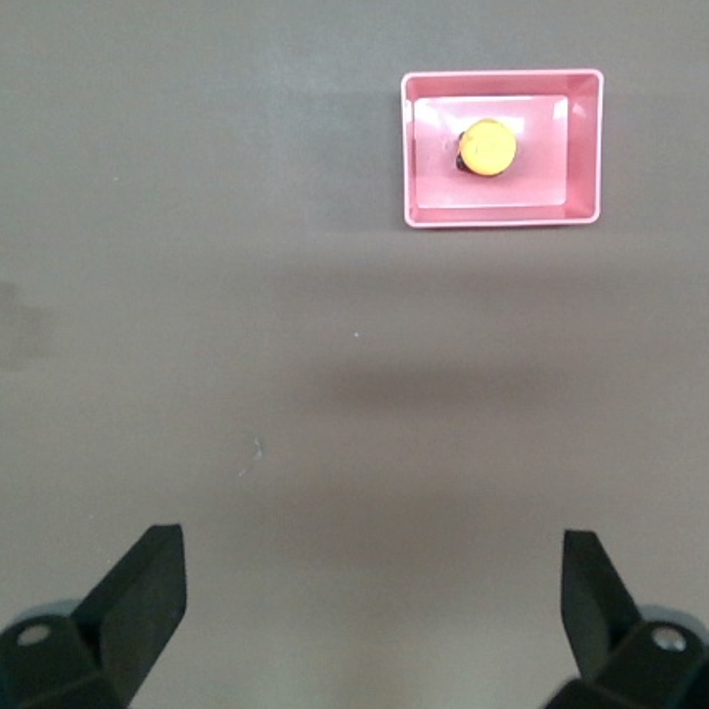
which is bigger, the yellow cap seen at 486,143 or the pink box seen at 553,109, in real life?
The pink box
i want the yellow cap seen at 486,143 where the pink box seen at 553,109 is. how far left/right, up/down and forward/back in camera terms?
6.2 centimeters right, 4.8 centimeters up, 7.3 centimeters forward
